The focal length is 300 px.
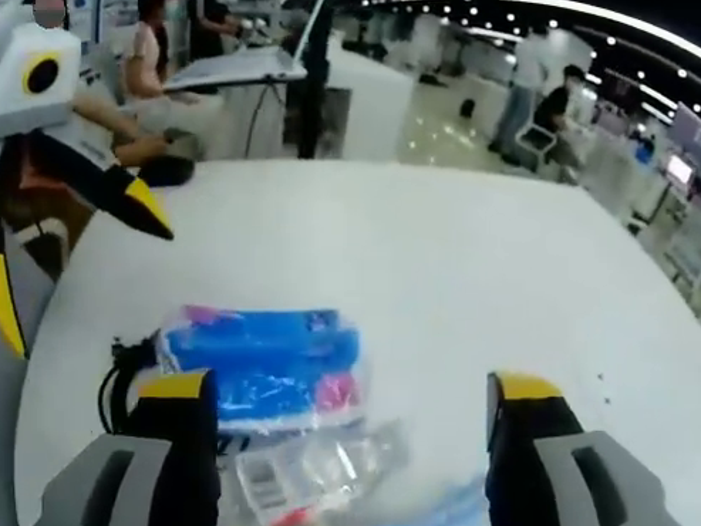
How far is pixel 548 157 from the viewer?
86.50 inches

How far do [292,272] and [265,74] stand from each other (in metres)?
0.369

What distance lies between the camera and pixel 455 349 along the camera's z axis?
0.267 metres

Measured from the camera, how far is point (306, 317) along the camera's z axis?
254 millimetres

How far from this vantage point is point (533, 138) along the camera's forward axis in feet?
7.371

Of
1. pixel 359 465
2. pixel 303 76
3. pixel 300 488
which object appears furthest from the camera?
pixel 303 76

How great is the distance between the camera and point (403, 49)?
407.7 centimetres

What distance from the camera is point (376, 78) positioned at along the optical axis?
5.234 ft

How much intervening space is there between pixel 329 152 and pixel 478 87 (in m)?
3.332

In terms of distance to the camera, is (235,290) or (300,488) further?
(235,290)

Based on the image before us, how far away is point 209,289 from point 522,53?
364.7cm

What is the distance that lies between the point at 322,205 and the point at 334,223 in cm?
4.4

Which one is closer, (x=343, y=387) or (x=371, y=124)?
(x=343, y=387)

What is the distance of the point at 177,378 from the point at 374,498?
16.1cm

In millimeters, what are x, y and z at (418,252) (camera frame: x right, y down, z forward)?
(84, -13, 364)

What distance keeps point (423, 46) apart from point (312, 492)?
18.341ft

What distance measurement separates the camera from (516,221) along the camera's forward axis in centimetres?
47.4

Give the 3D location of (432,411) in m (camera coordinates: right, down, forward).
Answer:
(0.066, 0.122, 0.218)

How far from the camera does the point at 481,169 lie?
2700 mm

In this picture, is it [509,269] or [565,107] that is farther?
[565,107]

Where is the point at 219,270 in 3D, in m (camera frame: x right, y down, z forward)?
(-0.134, 0.009, 0.290)

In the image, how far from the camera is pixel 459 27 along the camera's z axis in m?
3.738

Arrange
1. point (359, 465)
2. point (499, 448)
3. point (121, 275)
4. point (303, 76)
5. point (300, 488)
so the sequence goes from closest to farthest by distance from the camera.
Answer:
point (499, 448) < point (300, 488) < point (359, 465) < point (121, 275) < point (303, 76)
